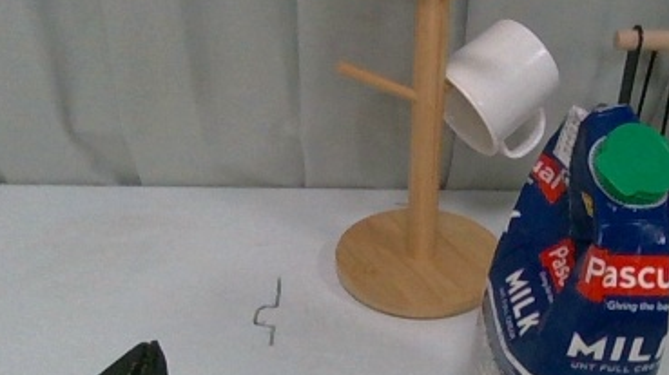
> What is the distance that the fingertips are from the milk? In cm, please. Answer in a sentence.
I'd put it at 21.1 cm.
